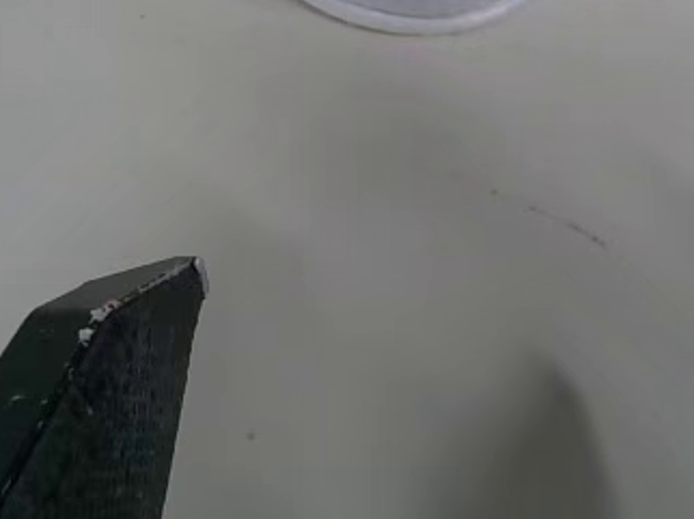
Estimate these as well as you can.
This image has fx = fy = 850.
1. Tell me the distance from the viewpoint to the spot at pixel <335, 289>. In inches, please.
5.3 in
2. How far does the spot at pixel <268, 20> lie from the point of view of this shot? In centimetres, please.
16.5 cm
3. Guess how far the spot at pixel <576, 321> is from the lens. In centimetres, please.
13.7 cm
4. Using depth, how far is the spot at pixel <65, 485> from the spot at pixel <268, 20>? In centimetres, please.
11.6 cm
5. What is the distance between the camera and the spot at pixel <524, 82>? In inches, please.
6.4 in
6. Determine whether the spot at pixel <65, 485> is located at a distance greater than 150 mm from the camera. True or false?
False
